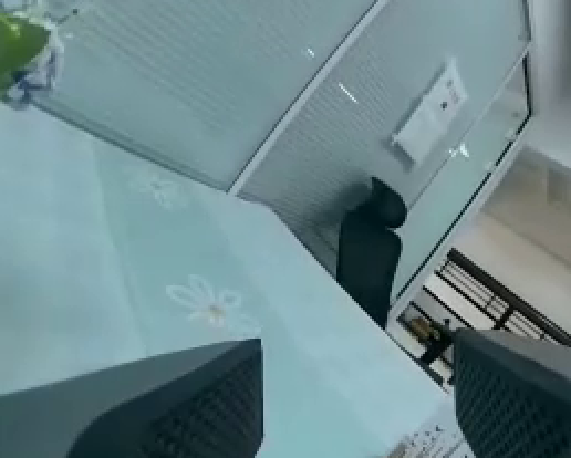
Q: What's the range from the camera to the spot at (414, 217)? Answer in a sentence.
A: The camera is 196.0 centimetres from the spot at (414, 217).
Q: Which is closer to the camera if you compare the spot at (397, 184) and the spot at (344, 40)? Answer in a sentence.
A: The spot at (344, 40) is closer to the camera.
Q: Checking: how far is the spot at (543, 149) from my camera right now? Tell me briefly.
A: About 222.0 centimetres from the camera.
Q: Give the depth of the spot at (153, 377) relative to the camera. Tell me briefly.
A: Roughly 7.8 centimetres.
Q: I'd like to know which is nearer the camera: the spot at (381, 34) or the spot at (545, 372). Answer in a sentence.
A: The spot at (545, 372) is closer to the camera.
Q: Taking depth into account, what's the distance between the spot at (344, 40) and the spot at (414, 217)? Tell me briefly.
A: Approximately 132.9 centimetres.
